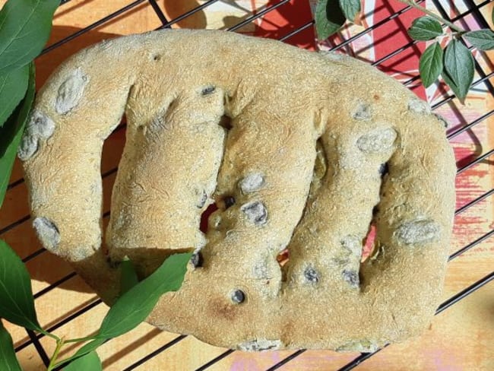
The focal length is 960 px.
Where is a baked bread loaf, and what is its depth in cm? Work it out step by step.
Position in the image: (258, 185)
Edges: (30, 122), (447, 249)
Apparent size = √((447 − 30)² + (249 − 122)²) = 436 px
Real size ≈ 28.7 cm
Depth = focal length × real size ÷ apparent size = 960 × 28.7 ÷ 436 = 63.2 cm
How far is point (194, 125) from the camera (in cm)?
62.9
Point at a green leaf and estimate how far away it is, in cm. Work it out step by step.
Position in the image: (144, 297)
Edges: (98, 337), (191, 254)
Apparent size = √((191 − 98)² + (337 − 254)²) = 125 px
Real size ≈ 7.6 cm
Depth = focal length × real size ÷ apparent size = 960 × 7.6 ÷ 125 = 58.4 cm
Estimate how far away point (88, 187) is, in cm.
63.8
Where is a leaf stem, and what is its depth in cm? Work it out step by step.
Position in the image: (81, 339)
Edges: (65, 342), (96, 334)
Apparent size = √((96 − 65)² + (342 − 334)²) = 32 px
Real size ≈ 1.9 cm
Depth = focal length × real size ÷ apparent size = 960 × 1.9 ÷ 32 = 57.0 cm
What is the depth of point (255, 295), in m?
0.623
